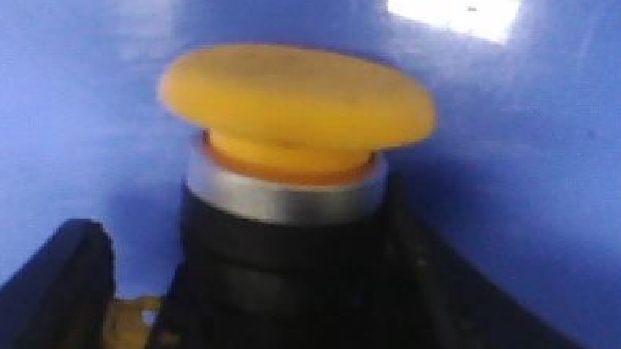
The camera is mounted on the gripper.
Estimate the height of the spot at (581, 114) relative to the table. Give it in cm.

0.0

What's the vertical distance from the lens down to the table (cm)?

12.5

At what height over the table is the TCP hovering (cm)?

1.6

